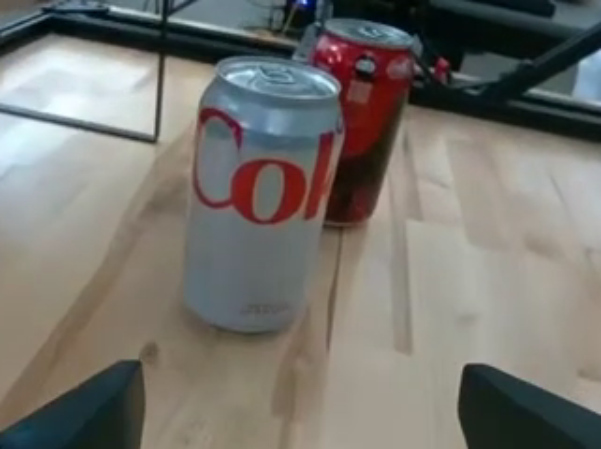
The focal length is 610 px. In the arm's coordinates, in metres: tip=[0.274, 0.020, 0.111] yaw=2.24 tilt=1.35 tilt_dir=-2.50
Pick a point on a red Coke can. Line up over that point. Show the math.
Red Coke can: pixel (366, 92)
Going straight down, the gripper lands: below the image
Gap right in the image ≈ 0.060 m
Gap up in the image ≈ 0.278 m
Image right, in the arm's axes = (cos(yaw), sin(yaw)) = (cos(2.24), sin(2.24)) = (-0.620, 0.784)
Image up, in the arm's axes = (-sin(yaw), cos(yaw)) = (-0.784, -0.620)
Move = gap right × image right + gap up × image up = 0.060 × (-0.620, 0.784) + 0.278 × (-0.784, -0.620) = (-0.255, -0.125) m
Target = tip + move = (0.274, 0.020) + (-0.255, -0.125) = (0.019, -0.105) m
Distance to move = √((-0.255)² + (-0.125)²) = 0.284 m
Already lined up (within 0.02 m)? 0.284 ≥ 0.02, so no
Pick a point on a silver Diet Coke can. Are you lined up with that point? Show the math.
Silver Diet Coke can: pixel (257, 193)
Going straight down, the gripper lands: below the image
Gap right in the image ≈ -0.002 m
Gap up in the image ≈ 0.156 m
Image right, in the arm's axes = (cos(yaw), sin(yaw)) = (cos(2.24), sin(2.24)) = (-0.620, 0.784)
Image up, in the arm's axes = (-sin(yaw), cos(yaw)) = (-0.784, -0.620)
Move = gap right × image right + gap up × image up = -0.002 × (-0.620, 0.784) + 0.156 × (-0.784, -0.620) = (-0.121, -0.098) m
Target = tip + move = (0.274, 0.020) + (-0.121, -0.098) = (0.153, -0.078) m
Distance to move = √((-0.121)² + (-0.098)²) = 0.156 m
Lined up (within 0.02 m)? 0.156 ≥ 0.02, so no
